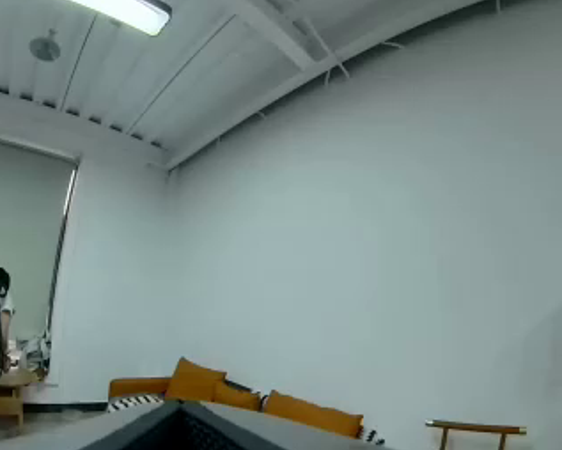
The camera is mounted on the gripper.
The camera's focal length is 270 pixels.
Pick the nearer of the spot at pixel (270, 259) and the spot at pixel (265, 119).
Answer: the spot at pixel (270, 259)
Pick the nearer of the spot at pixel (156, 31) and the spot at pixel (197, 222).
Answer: the spot at pixel (156, 31)
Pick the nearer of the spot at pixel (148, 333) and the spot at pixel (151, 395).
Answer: the spot at pixel (151, 395)
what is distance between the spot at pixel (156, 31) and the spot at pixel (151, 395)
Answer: about 2.46 m
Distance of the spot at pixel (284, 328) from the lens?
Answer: about 1.60 m
